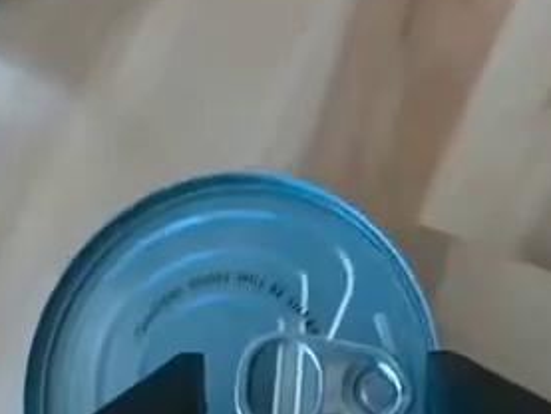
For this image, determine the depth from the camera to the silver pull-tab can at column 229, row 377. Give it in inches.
~4.7 in.
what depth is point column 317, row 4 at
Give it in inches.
~7.2 in.
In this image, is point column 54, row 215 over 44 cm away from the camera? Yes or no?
No.
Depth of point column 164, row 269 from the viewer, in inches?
~5.1 in.
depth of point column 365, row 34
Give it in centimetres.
~17.6 cm.
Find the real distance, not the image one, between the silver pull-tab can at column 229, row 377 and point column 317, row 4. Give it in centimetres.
~10.9 cm.
